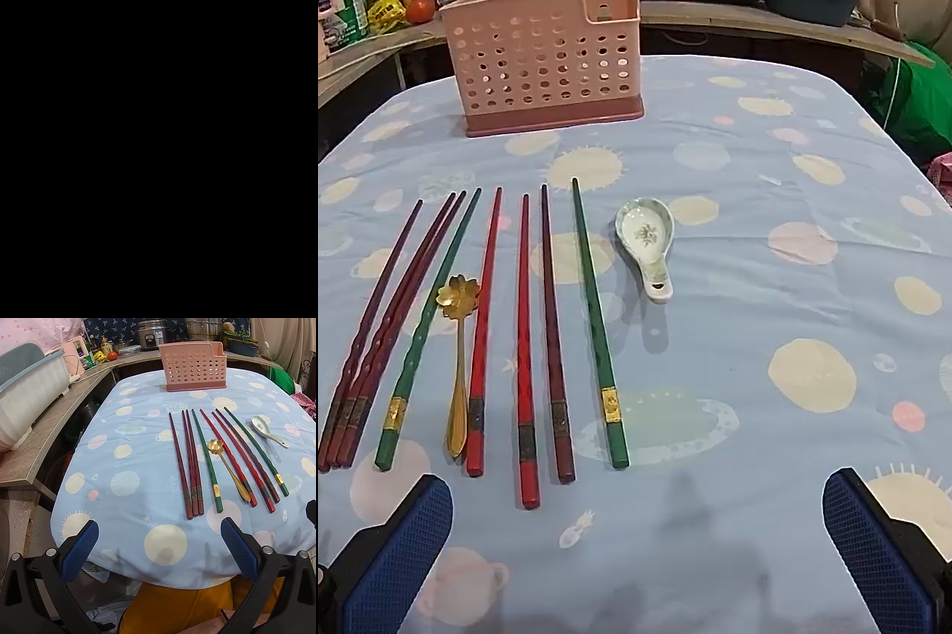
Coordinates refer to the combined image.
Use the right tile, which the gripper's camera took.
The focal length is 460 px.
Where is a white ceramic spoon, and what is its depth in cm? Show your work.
Position in the image: (648, 243)
Edges: (619, 251), (668, 251)
Size in pixels = 668 - 619 = 49 px
True size ≈ 3.1 cm
Distance = focal length × true size / size in pixels = 460 × 3.1 / 49 = 29.1 cm
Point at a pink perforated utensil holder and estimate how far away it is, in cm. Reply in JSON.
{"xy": [548, 58], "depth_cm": 35.9}
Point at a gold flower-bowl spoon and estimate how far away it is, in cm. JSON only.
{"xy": [457, 357], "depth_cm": 23.9}
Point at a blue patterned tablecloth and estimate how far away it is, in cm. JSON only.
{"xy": [823, 267], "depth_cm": 27.5}
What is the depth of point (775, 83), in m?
0.506
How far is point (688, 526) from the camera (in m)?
0.181
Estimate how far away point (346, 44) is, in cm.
69.2
